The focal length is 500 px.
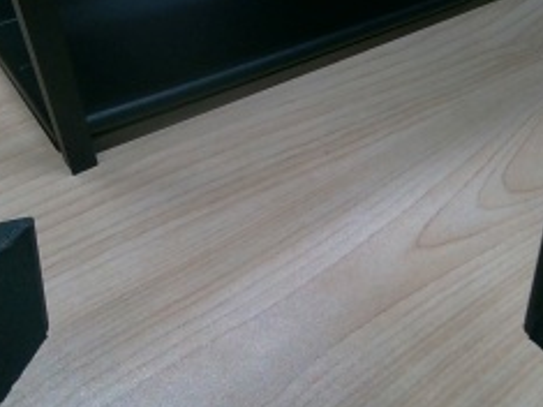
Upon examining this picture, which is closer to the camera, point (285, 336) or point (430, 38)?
point (285, 336)

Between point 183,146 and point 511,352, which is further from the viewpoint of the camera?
point 183,146

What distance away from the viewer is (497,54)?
32.9 cm

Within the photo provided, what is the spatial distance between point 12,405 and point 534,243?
8.19 inches

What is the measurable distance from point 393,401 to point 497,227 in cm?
9.7

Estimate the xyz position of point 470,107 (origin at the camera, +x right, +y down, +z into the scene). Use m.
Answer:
(0.108, -0.053, 0.285)

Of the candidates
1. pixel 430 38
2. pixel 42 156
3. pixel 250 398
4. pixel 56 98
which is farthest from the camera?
pixel 430 38

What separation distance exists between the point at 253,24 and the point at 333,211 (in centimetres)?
14.7

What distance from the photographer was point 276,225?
215mm

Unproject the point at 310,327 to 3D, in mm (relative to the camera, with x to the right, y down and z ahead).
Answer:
(14, 44, 181)

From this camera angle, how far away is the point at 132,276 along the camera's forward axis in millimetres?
191

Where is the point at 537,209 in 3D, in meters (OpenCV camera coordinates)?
(0.117, 0.003, 0.231)

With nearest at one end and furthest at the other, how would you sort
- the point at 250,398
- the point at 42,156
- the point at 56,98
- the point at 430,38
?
the point at 250,398 < the point at 56,98 < the point at 42,156 < the point at 430,38

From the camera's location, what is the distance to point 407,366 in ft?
0.571

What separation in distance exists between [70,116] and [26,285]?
5.47 inches

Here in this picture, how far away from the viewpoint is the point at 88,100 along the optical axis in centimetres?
24.2

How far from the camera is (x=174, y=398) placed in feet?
0.521

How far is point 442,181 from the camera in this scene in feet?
0.790

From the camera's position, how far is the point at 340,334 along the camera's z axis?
0.592ft

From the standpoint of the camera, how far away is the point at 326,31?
0.307m

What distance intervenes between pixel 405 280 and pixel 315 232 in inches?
1.60

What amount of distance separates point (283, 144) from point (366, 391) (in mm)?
128
